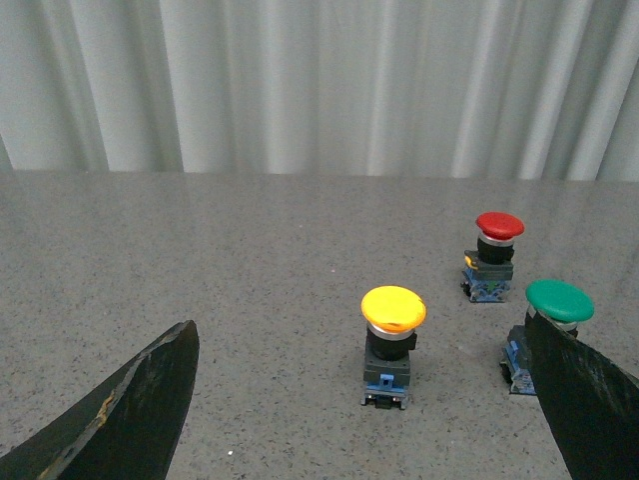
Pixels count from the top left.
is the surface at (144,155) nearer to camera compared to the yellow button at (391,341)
No
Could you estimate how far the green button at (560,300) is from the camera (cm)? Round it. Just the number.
25
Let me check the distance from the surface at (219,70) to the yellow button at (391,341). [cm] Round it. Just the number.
53
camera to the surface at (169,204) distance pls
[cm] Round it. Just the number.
56
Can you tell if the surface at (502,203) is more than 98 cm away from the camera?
No
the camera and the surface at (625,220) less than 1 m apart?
Yes
